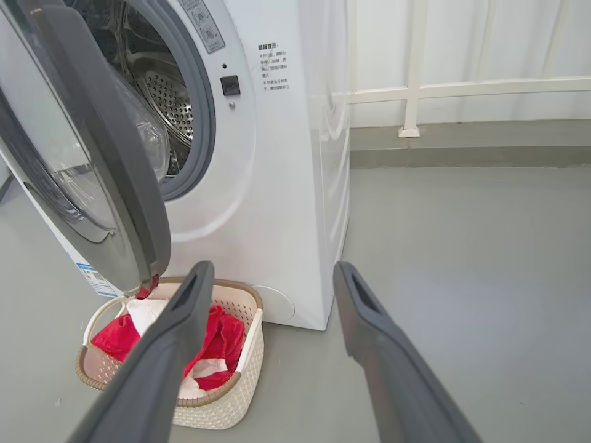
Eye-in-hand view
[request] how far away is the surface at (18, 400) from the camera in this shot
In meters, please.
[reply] 0.52 metres.
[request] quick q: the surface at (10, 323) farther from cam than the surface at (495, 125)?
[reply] No.
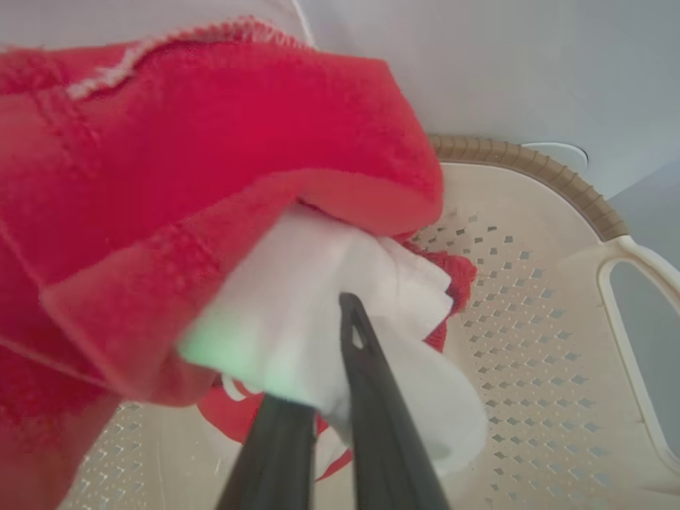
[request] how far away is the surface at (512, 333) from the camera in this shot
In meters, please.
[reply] 0.23 metres.
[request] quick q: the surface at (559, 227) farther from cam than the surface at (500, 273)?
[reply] No.
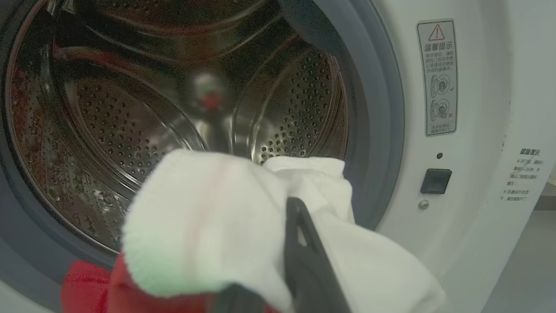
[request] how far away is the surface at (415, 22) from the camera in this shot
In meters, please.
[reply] 0.19 metres.
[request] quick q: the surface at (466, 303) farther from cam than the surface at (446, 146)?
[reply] Yes.
